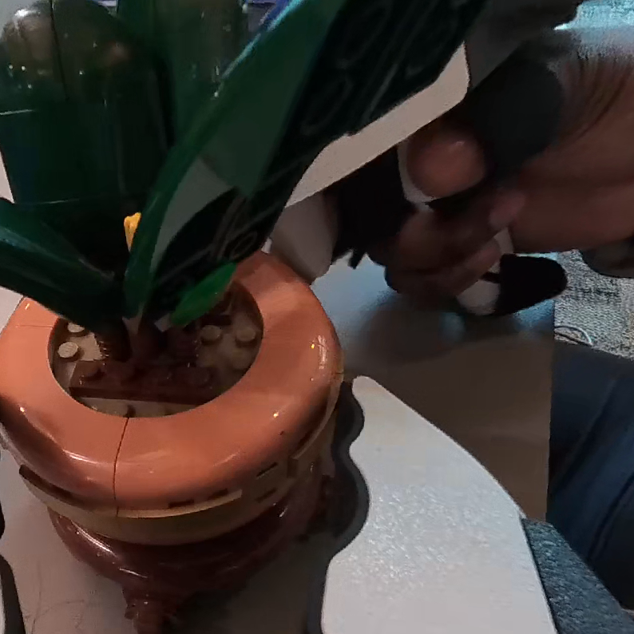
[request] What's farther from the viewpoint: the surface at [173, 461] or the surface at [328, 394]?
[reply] The surface at [328, 394].
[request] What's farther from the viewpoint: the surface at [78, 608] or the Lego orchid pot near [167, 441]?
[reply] The surface at [78, 608].
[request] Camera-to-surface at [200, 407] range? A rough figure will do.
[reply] 0.13 m.
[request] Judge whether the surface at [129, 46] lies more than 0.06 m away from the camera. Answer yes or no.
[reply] Yes.
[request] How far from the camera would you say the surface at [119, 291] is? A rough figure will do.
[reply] 0.11 m.
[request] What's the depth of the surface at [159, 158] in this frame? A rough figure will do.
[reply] 0.12 m.
